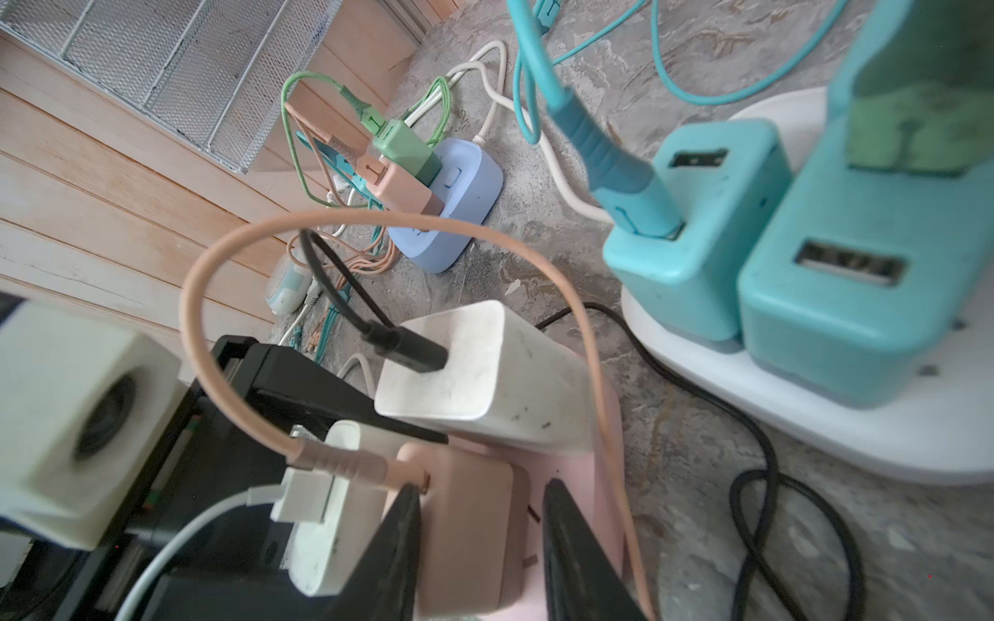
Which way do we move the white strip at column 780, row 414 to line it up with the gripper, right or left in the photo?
Left

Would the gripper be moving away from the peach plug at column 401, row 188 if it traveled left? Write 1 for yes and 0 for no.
0

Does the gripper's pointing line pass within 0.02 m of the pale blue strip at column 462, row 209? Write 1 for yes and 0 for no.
0

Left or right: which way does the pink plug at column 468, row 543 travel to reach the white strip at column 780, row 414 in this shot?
Right

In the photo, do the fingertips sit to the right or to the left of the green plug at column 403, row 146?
Right

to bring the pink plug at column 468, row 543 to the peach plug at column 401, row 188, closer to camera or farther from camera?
Farther

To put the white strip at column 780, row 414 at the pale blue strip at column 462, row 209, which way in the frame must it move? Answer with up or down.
Up

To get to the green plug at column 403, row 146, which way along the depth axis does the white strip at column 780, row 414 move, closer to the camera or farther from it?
Farther

